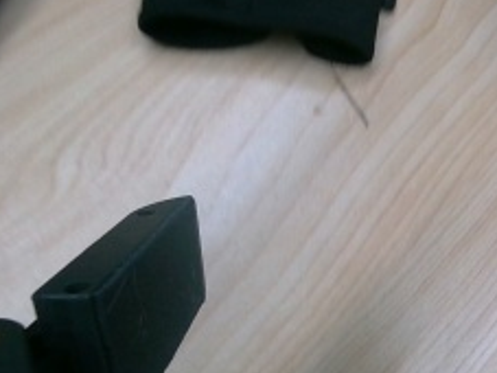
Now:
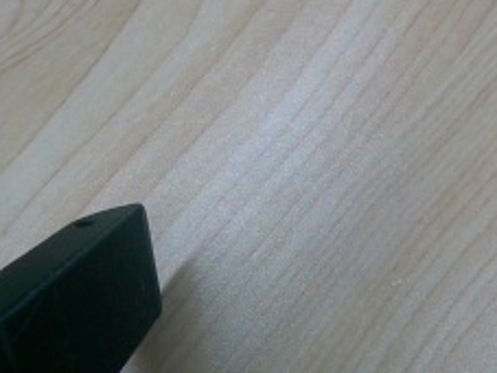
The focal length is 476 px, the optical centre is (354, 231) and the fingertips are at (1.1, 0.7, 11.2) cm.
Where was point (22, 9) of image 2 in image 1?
[80, 174]
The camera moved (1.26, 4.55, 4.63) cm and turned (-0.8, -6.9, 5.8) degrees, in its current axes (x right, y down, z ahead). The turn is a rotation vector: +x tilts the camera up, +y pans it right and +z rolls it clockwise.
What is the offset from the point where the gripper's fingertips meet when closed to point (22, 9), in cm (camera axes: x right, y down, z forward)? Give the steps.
Match in image 1: (80, 174)
Lens distortion: small
Without the rotation = (80, 174) rotated by (0.8, 6.9, -5.8) degrees = (147, 194)
Parallax in y = 194 − 9 = 185 px
Pixels from centre = 194 − 231 = -37 px
Depth = (focal length × move down − pixels from centre × move ahead) / parallax = (476 × 4.55 − (-37) × 4.63) / 185 = (2165.8 − (-171.31)) / 185 = 2337.11 / 185 = 12.6 cm
Right of the camera = (x − centre x) × depth / focal length = (22 − 354) × 12.6 / 476 = -8.8 cm
Down from the camera = (y − centre y) × depth / focal length = (9 − 231) × 12.6 / 476 = -5.9 cm
Offset = (right, down, depth) − fingertips = (-8.8, -5.9, 12.6) − (1.1, 0.7, 11.2) = (-9.9, -6.6, 1.4) cm
Between the fingers? no
